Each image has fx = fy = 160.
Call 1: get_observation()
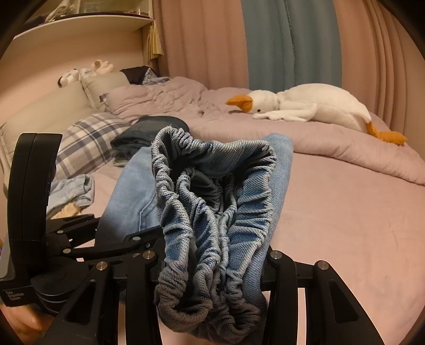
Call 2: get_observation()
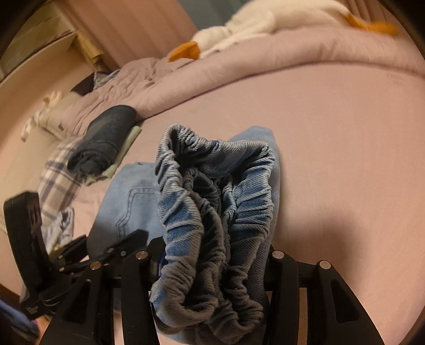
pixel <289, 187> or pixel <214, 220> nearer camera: Pixel <214, 220>
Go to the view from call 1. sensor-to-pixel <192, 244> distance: 8.1 centimetres
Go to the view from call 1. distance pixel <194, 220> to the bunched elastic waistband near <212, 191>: 2.6 centimetres
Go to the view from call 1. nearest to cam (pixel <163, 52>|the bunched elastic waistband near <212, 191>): The bunched elastic waistband near <212, 191>
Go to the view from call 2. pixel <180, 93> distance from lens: 37.7 centimetres
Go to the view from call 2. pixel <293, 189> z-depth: 13.5 centimetres
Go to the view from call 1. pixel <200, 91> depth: 107.5 centimetres
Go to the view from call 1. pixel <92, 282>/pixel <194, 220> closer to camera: Pixel <92, 282>
